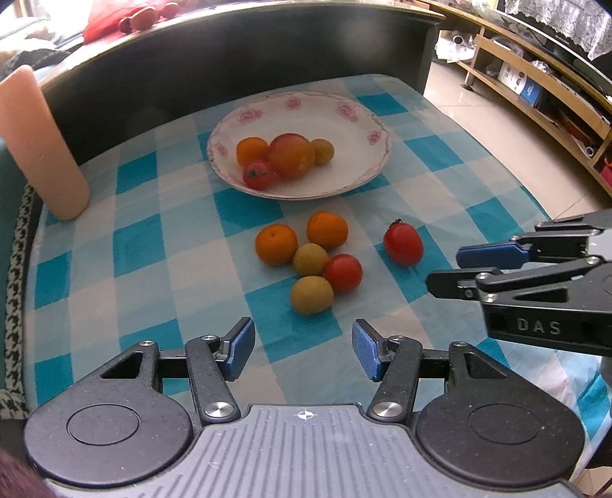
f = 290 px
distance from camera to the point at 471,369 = 3.1 in.
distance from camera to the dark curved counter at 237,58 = 11.5 in.
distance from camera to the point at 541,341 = 3.5 in.
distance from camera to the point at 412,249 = 8.3 in.
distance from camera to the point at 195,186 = 10.7 in.
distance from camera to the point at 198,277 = 8.7 in.
